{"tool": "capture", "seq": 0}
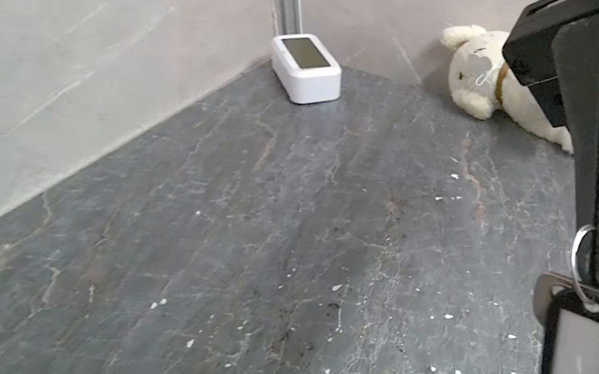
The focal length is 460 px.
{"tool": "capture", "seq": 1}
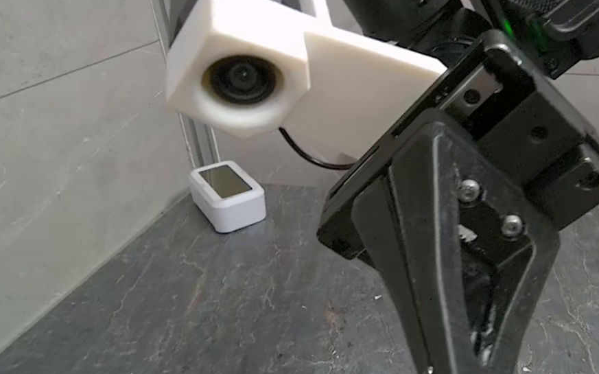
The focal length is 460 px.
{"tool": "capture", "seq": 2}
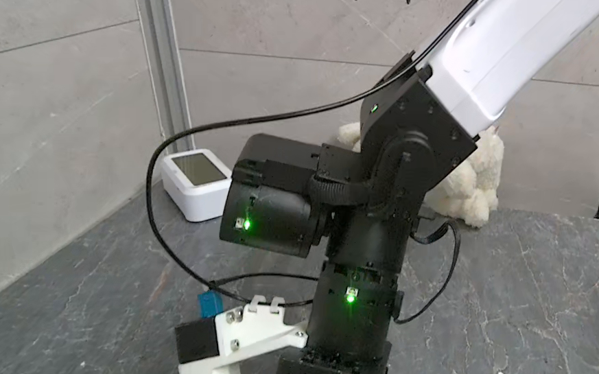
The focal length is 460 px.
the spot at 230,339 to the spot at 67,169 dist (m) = 0.465
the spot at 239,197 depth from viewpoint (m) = 0.317
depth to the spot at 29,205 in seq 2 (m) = 0.675
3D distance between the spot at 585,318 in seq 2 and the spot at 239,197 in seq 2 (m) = 0.394
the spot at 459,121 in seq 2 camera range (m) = 0.270
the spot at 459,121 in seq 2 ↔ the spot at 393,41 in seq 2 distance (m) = 0.451
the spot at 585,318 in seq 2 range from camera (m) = 0.452
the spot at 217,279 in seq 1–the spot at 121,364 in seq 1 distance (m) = 0.133
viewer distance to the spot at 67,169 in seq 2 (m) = 0.715
